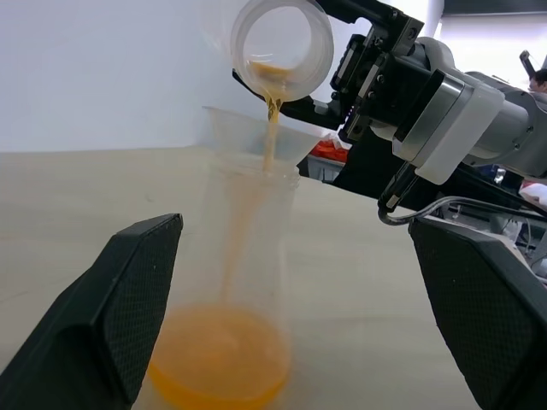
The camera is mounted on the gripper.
Which is at less depth: the point at (141, 327) or the point at (461, 97)? The point at (141, 327).
Between the point at (440, 281) and the point at (514, 388), how far is it? 1.0 inches.
Which of the two, the point at (319, 115) or the point at (345, 61), is further from the camera? The point at (319, 115).
Give the 3D distance separating the point at (461, 97) and the point at (319, 115). 3.2 inches.
distance from camera to the point at (120, 354)? 2.4 inches.
From the camera's point of view, which is nearer: the point at (514, 388) or the point at (440, 281)? The point at (514, 388).
What's the distance between the point at (141, 327) and the point at (120, 354)? 0.3 inches.
